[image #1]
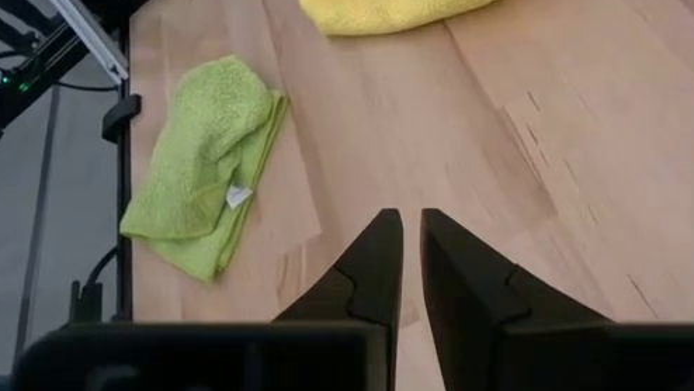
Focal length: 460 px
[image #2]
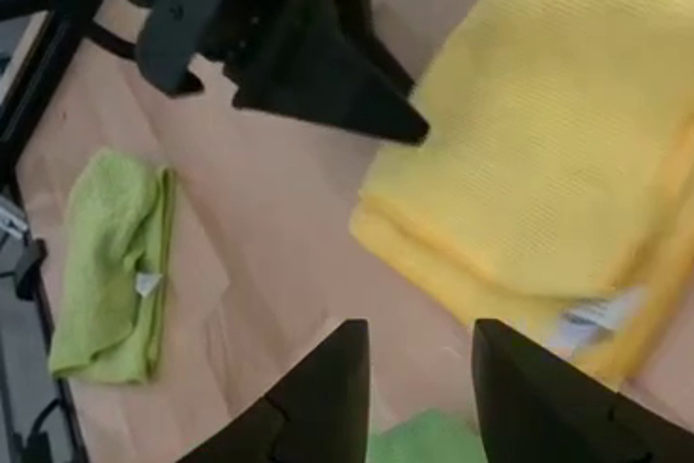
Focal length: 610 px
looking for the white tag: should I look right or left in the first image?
left

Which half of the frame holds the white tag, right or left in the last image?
left

